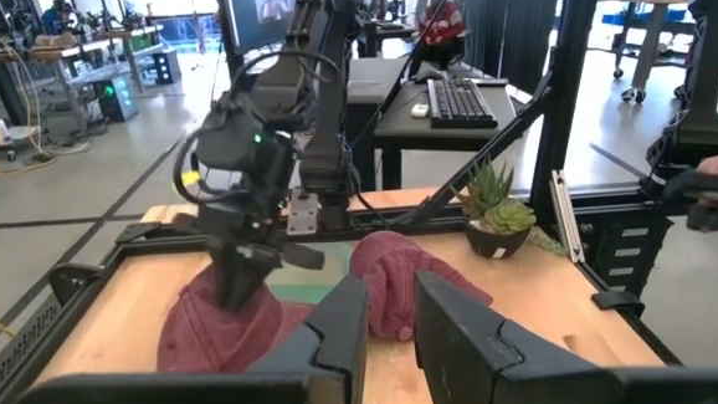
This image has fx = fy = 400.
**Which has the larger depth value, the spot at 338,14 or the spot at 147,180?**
The spot at 147,180.

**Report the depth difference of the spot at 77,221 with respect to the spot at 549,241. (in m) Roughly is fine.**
1.8 metres.

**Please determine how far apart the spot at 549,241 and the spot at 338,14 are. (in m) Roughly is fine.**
0.5 metres.

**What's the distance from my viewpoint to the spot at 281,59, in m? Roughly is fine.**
0.5 metres.

